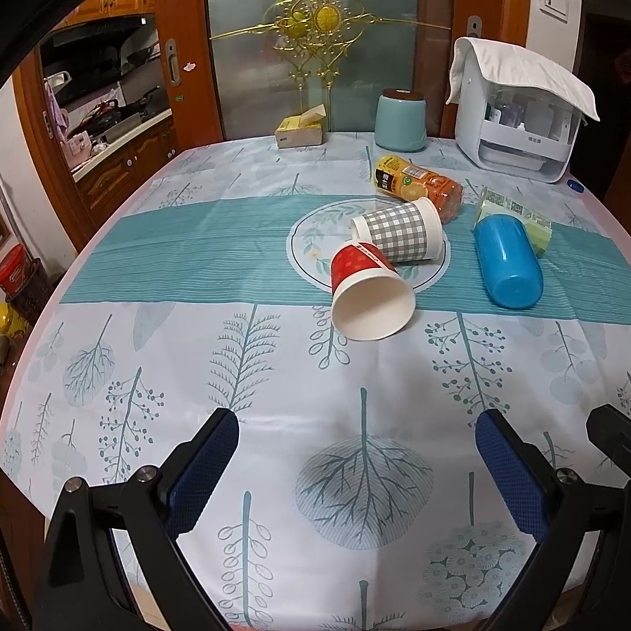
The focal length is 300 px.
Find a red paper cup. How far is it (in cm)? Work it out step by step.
Position in the image: (373, 305)
Opposite edges: (372, 244), (373, 339)
Apparent span = sqrt((373 - 372)**2 + (339 - 244)**2) = 95 px
Physical span ~ 8.8 cm
Depth = focal length * physical span / apparent span = 300 * 8.8 / 95 = 27.8 cm
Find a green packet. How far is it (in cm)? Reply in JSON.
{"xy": [491, 202], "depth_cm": 32.7}
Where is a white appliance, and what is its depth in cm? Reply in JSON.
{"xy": [513, 128], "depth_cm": 42.5}
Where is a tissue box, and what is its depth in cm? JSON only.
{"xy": [302, 130], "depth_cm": 54.4}
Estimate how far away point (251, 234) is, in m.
0.370
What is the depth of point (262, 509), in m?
0.184
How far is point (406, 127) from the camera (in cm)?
51.1
